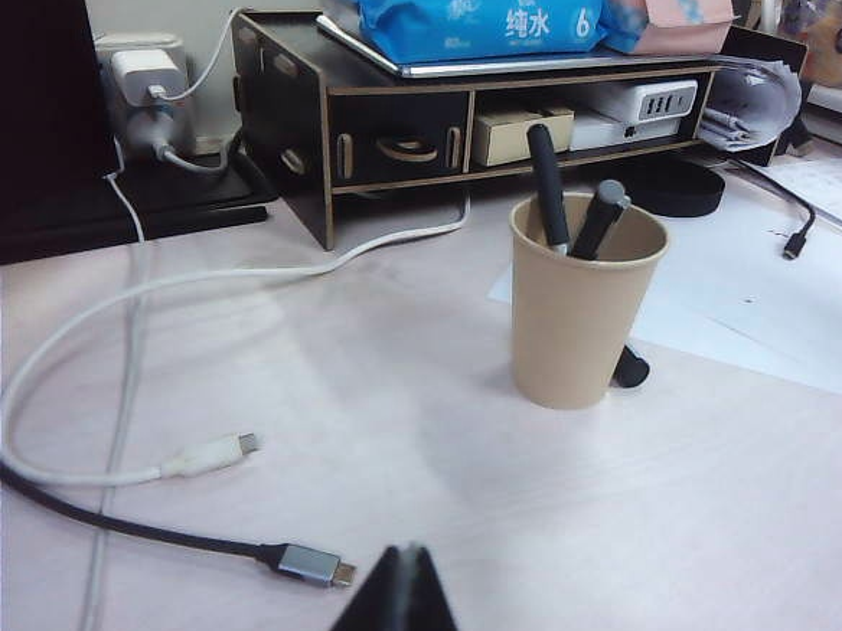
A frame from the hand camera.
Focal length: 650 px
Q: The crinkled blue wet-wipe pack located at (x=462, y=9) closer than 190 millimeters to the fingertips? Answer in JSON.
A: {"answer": false}
